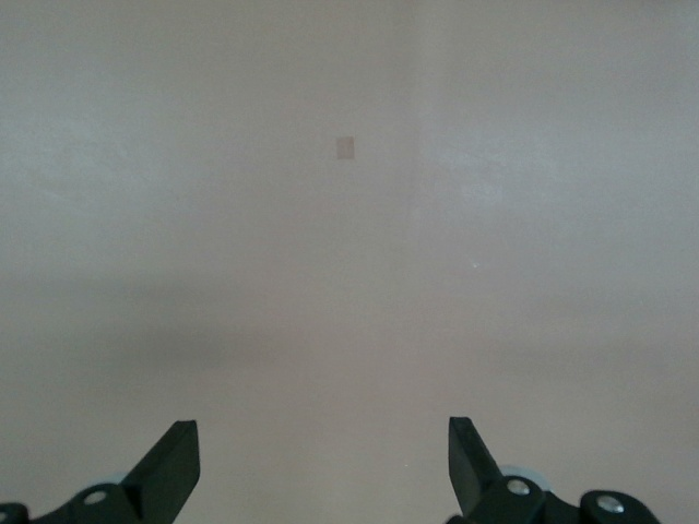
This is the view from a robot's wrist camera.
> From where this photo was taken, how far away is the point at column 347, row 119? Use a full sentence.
The point at column 347, row 119 sits 57 cm from the camera.
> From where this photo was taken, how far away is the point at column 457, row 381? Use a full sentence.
The point at column 457, row 381 sits 62 cm from the camera.
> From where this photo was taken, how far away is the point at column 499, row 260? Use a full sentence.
The point at column 499, row 260 sits 60 cm from the camera.
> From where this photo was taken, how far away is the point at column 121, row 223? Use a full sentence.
The point at column 121, row 223 sits 57 cm from the camera.
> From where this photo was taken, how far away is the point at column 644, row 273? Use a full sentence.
The point at column 644, row 273 sits 62 cm from the camera.
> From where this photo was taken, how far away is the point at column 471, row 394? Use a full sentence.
The point at column 471, row 394 sits 63 cm from the camera.
